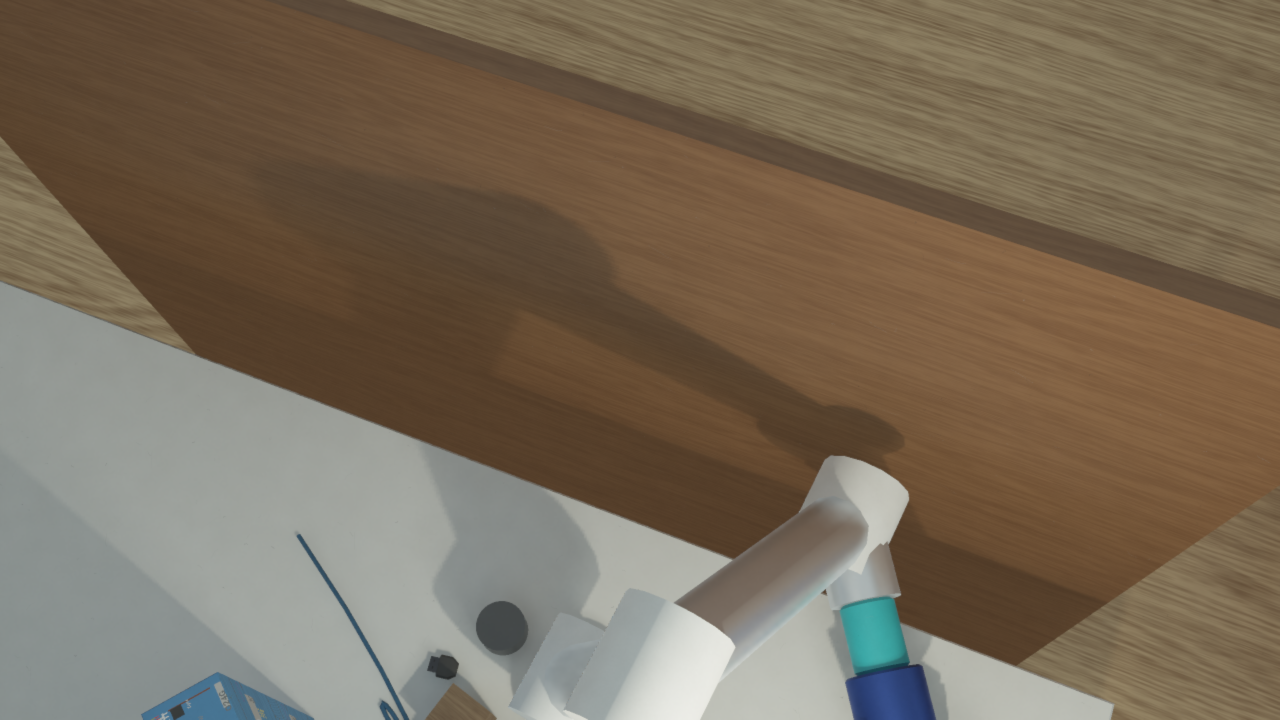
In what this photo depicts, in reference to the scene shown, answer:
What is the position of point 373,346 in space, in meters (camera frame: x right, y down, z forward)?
(-0.324, -0.016, 1.573)

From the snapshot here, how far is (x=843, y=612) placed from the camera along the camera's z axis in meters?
1.093

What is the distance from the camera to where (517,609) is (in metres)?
1.199

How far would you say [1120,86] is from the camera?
2.254 meters

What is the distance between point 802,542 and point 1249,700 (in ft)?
3.890

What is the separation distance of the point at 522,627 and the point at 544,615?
3.6 cm

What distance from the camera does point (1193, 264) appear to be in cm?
211.9

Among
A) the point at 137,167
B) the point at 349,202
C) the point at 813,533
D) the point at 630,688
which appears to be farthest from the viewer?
the point at 137,167

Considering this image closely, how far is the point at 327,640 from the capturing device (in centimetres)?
122.0

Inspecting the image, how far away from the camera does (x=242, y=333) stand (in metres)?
1.755

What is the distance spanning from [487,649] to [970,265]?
603 mm

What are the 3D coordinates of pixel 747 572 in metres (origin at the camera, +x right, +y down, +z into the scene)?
(0.078, 0.153, 0.933)

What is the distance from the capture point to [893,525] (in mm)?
1108

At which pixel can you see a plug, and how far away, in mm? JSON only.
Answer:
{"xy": [443, 666], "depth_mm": 1199}

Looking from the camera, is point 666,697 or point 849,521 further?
point 849,521

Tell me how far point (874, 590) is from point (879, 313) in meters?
0.246

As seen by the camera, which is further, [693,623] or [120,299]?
[120,299]

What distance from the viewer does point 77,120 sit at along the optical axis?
4.169 feet
